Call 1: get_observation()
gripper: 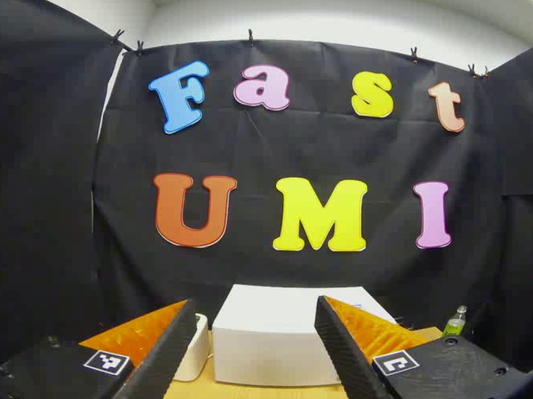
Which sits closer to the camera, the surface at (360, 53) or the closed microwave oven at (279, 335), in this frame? closed microwave oven at (279, 335)
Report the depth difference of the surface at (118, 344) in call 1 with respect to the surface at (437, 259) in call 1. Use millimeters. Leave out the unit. -733
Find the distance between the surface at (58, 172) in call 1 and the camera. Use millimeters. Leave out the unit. 652
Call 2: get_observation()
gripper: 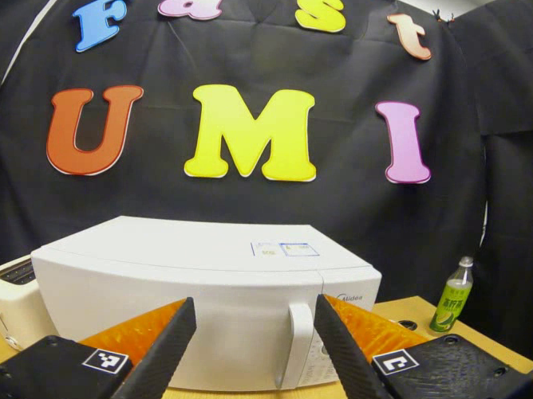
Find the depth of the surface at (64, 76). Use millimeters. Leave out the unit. 513
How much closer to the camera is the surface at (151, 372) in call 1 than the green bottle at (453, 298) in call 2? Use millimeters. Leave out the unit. 289
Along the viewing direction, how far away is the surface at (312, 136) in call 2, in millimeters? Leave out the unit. 669
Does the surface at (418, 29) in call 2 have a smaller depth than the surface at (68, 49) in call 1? No
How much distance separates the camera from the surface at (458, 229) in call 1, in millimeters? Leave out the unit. 808
